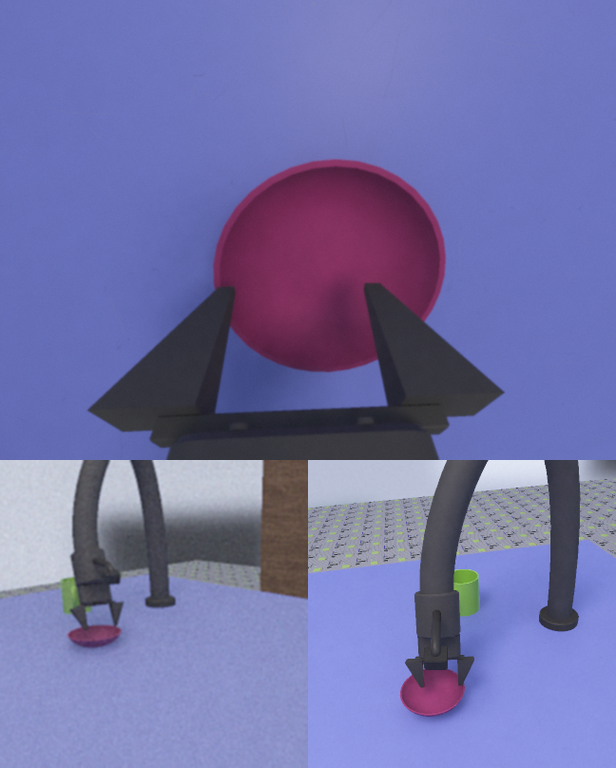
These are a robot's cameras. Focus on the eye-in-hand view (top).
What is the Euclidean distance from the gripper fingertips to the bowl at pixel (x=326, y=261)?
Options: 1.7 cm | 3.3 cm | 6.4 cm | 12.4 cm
3.3 cm
